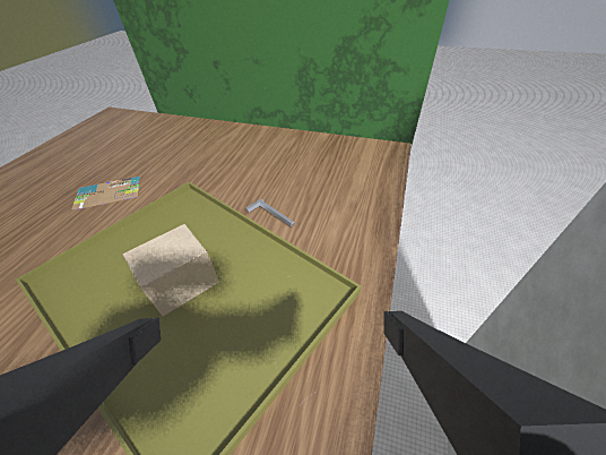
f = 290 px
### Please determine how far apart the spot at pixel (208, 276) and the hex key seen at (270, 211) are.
12.6 cm

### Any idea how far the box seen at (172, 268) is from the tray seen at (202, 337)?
6.9 cm

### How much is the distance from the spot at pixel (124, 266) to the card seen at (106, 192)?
16.5 cm

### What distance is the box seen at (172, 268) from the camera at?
25.9 cm

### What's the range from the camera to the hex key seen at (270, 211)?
38.3 cm

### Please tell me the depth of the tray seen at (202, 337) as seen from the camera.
26.4 cm

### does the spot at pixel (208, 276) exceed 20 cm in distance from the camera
yes

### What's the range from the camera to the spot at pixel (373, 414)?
21.8 cm

